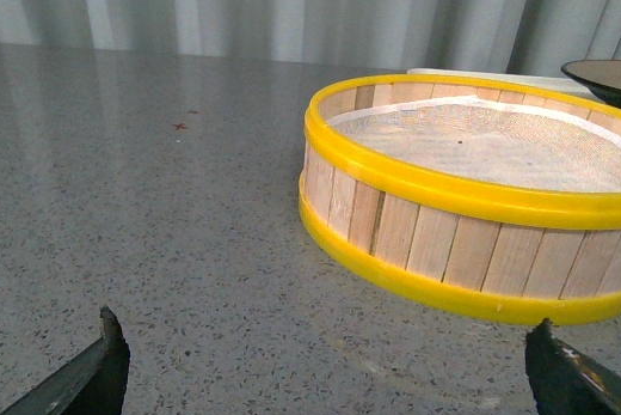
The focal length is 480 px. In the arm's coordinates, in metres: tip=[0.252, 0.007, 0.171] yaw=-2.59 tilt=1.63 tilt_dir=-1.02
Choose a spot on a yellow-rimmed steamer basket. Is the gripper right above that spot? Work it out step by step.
Yellow-rimmed steamer basket: at (465, 245)
Going straight down, the gripper lands: below the picture
Error right in the picture ~ 0.075 m
Error up in the picture ~ 0.110 m
Picture right, in the arm's axes = (cos(yaw), sin(yaw)) = (cos(-2.59), sin(-2.59)) = (-0.852, -0.524)
Picture up, in the arm's axes = (-sin(yaw), cos(yaw)) = (0.524, -0.852)
Move = error right * picture right + error up * picture up = 0.075 * (-0.852, -0.524) + 0.110 * (0.524, -0.852) = (-0.006, -0.133) m
Goal = tip + move = (0.252, 0.007) + (-0.006, -0.133) = (0.246, -0.126) m
Distance to move = sqrt((-0.006)**2 + (-0.133)**2) = 0.133 m
Lined up (within 0.02 m)? 0.133 >= 0.02, so no
